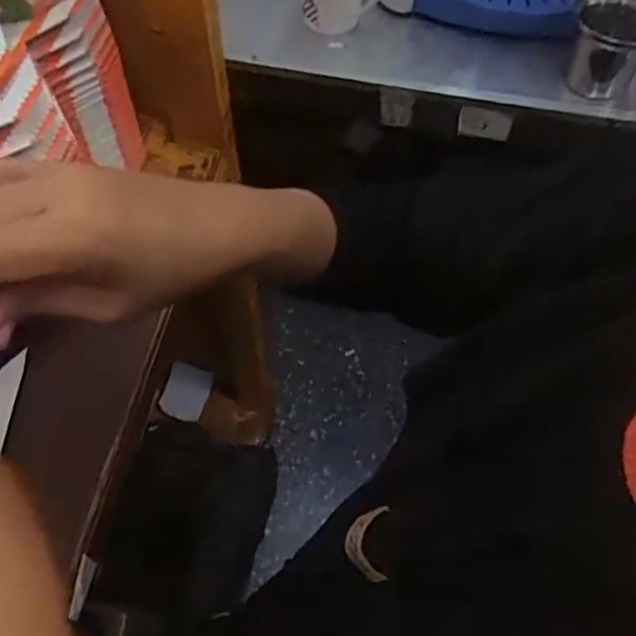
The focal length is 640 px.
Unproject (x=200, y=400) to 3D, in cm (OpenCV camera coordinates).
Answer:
(-21.5, 15.1, 118.3)

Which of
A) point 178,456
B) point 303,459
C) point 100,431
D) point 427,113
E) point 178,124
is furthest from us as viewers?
point 303,459

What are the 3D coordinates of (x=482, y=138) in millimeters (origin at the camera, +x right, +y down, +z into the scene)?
(195, -212, 754)

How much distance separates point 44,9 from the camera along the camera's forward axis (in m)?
0.46

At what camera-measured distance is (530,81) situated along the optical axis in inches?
28.12

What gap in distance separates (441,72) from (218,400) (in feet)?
2.34

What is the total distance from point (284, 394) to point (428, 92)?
2.671 feet

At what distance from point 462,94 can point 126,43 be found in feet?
1.18

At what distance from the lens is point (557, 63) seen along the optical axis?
718mm

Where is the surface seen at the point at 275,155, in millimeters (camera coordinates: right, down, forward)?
(-60, -229, 903)

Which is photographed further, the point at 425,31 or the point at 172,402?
the point at 172,402

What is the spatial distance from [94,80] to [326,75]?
0.30 metres

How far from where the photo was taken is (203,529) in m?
1.07

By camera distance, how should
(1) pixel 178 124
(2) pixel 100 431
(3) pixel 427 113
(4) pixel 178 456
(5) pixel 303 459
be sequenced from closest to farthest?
1. (2) pixel 100 431
2. (1) pixel 178 124
3. (3) pixel 427 113
4. (4) pixel 178 456
5. (5) pixel 303 459

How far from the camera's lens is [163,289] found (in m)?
0.27

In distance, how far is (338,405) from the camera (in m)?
1.39

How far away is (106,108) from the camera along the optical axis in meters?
0.54

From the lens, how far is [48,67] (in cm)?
48.6

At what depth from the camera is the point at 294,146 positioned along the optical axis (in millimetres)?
872

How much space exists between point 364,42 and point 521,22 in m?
0.18

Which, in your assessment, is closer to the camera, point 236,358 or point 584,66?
point 584,66

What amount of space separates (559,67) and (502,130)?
3.48 inches

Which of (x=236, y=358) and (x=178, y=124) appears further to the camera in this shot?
(x=236, y=358)
